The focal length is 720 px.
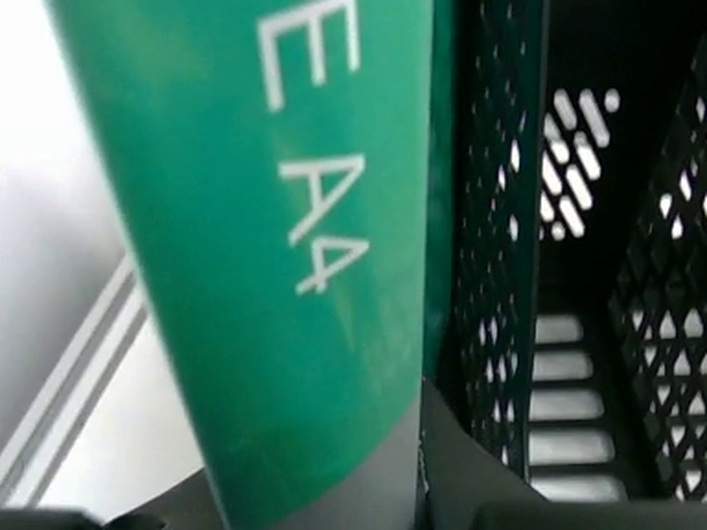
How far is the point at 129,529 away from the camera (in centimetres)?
7.3

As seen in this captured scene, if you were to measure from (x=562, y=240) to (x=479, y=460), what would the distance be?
0.853 feet

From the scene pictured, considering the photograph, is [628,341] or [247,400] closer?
[247,400]

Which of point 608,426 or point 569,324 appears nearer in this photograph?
point 608,426

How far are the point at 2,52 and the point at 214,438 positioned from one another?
0.44 meters

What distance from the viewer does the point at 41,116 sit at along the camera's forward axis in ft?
1.55

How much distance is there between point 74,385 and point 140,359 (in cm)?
4.5

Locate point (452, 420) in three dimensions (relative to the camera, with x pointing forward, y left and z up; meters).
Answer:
(0.112, -0.016, -0.025)

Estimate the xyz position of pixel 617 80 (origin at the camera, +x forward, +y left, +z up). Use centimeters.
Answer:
(27.6, -10.2, 7.1)

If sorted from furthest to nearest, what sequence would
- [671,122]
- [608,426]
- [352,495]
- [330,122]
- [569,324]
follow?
[569,324]
[608,426]
[671,122]
[352,495]
[330,122]

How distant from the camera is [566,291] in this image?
35.7 cm

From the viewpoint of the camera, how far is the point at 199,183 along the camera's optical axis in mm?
49

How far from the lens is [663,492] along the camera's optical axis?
281 mm

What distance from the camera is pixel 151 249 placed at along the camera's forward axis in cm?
5.3

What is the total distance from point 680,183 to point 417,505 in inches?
8.98

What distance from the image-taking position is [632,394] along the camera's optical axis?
314 mm

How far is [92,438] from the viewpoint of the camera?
365 mm

